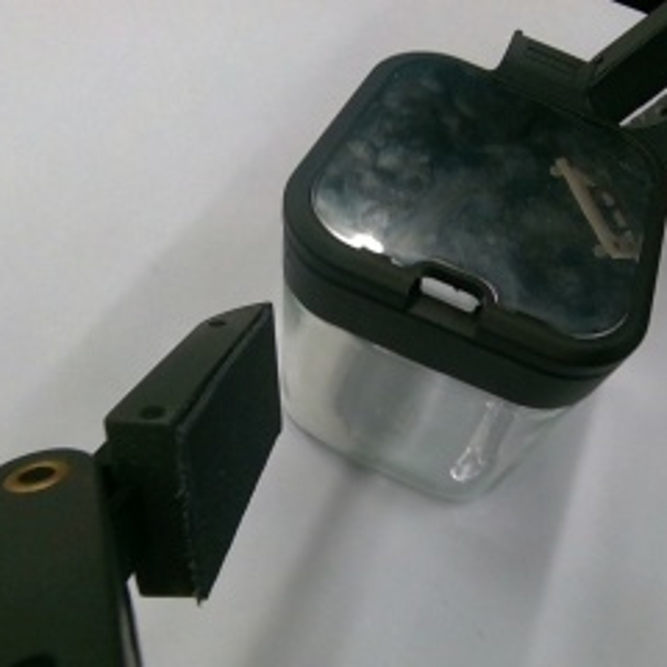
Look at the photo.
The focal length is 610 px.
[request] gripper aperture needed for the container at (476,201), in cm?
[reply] approximately 7.0 centimeters
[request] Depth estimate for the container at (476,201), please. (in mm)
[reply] approximately 123 millimeters
